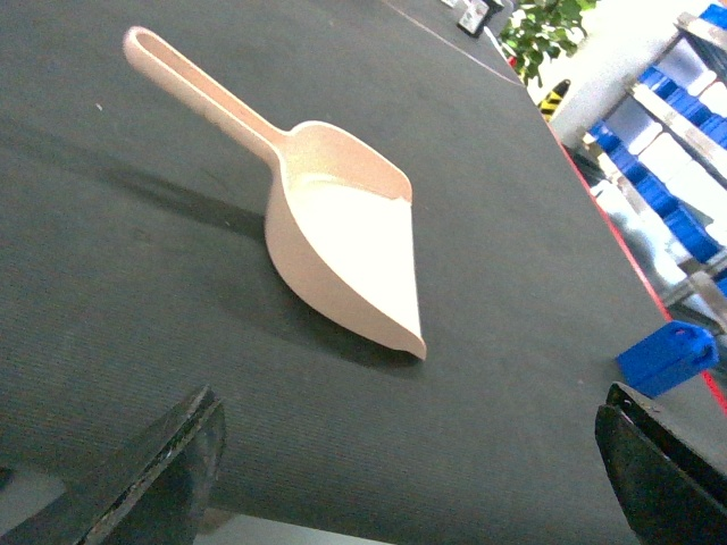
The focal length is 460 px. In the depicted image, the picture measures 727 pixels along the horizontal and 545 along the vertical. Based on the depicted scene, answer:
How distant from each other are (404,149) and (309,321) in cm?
40.8

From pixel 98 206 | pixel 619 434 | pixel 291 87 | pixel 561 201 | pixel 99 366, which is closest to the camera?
pixel 619 434

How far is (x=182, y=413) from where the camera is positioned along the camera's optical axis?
86mm

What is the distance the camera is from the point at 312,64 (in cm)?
71.8

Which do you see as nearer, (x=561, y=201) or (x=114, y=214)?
(x=114, y=214)

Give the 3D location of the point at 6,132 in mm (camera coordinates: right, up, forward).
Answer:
(-264, 108, 326)

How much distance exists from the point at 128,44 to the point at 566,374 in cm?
48.5

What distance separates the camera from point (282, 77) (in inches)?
24.72

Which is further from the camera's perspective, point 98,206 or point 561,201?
point 561,201

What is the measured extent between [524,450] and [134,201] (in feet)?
1.215

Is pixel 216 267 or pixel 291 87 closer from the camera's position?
pixel 216 267

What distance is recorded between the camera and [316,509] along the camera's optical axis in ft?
0.932

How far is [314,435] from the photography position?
298mm

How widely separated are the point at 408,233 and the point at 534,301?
18.6cm

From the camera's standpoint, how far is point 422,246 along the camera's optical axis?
51.1 centimetres

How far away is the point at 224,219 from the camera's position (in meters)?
0.380

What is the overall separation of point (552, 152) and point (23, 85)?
1.043 metres

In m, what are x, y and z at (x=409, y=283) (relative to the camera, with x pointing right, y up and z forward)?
(0.034, 0.000, 0.443)

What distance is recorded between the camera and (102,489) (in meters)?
0.068

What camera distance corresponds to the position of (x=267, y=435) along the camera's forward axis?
0.930 feet

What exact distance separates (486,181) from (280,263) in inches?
19.95

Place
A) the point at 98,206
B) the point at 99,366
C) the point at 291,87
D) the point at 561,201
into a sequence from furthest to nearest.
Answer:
the point at 561,201, the point at 291,87, the point at 98,206, the point at 99,366

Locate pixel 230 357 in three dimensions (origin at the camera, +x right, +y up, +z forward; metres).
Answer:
(-0.095, -0.049, 0.302)
